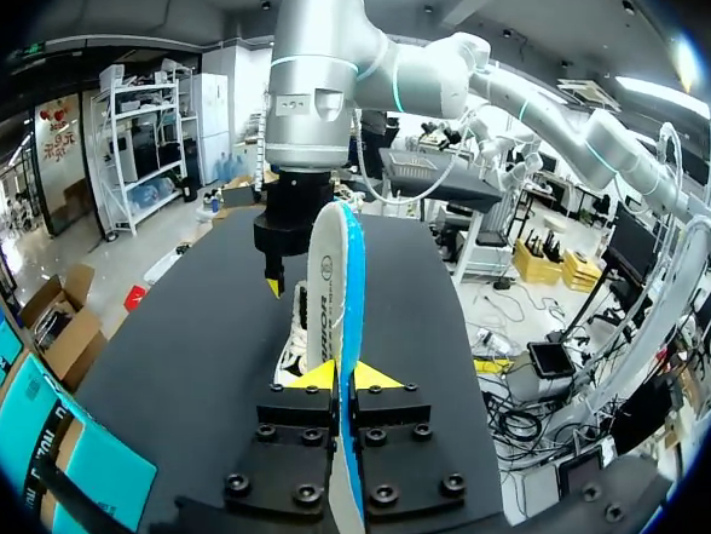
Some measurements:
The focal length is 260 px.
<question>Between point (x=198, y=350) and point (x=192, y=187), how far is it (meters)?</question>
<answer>3.53 m</answer>
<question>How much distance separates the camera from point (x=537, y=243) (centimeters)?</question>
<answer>189 cm</answer>
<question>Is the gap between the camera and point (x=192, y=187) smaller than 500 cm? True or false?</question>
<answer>true</answer>
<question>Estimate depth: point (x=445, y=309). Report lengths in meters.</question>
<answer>0.49 m</answer>
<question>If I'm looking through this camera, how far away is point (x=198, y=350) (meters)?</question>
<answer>0.35 m</answer>
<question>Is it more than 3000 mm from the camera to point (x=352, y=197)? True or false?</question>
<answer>false</answer>
